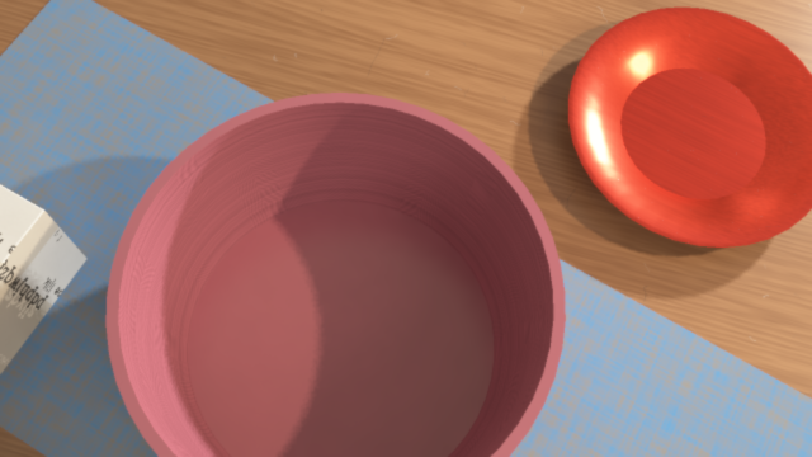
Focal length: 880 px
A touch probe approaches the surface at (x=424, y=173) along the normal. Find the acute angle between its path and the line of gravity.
80°
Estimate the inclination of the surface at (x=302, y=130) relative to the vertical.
4°
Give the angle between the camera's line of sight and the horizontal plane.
69°
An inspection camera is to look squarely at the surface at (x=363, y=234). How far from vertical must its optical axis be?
0°
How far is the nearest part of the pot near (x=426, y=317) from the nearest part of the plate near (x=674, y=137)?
0.066m
